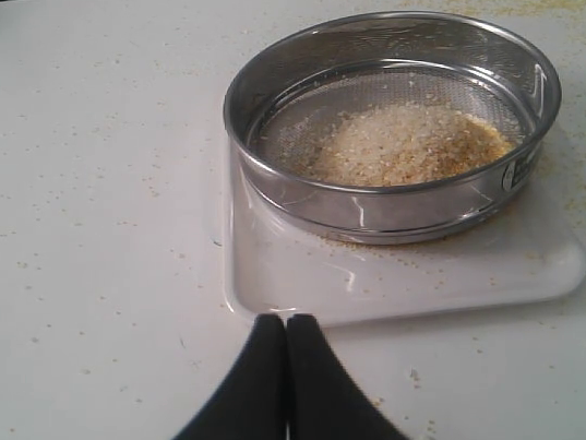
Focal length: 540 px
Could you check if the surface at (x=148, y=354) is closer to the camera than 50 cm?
Yep

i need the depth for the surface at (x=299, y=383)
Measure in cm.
That's 8.7 cm.

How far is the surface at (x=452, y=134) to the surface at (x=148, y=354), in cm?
About 21.5 cm.

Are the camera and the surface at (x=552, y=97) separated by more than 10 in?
Yep

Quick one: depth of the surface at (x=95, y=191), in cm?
Roughly 37.5 cm.

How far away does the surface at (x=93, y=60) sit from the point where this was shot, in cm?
It's 52.3 cm away.

